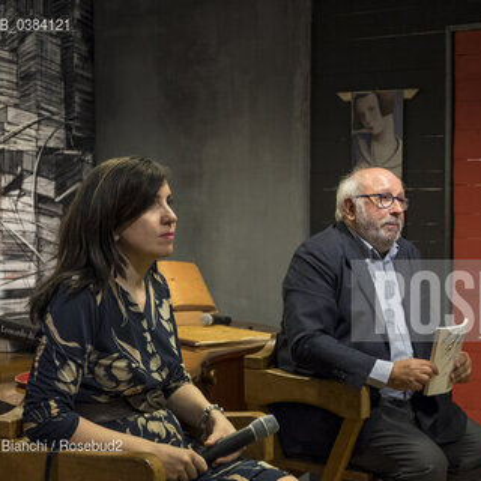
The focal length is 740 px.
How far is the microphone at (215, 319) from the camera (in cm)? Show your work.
Edge pixels: (199, 319), (232, 319)
Real size across the line of sight ~ 14.3 cm
Apparent size = 232 - 199 = 33 px
Distance from the camera = focal length * real size / apparent size = 740 * 14.3 / 33 = 320.7 cm
